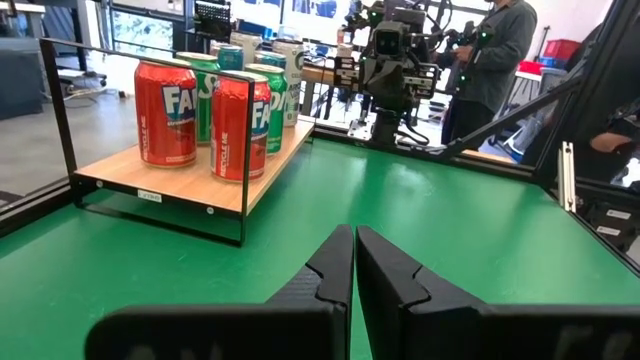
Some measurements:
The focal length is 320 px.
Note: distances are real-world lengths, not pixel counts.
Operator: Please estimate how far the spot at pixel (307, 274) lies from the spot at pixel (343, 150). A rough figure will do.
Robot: Roughly 0.65 m in a straight line.
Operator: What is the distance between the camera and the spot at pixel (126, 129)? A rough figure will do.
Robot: Roughly 2.59 m from the viewpoint.
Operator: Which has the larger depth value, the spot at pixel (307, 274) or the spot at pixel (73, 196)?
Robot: My answer is the spot at pixel (73, 196).
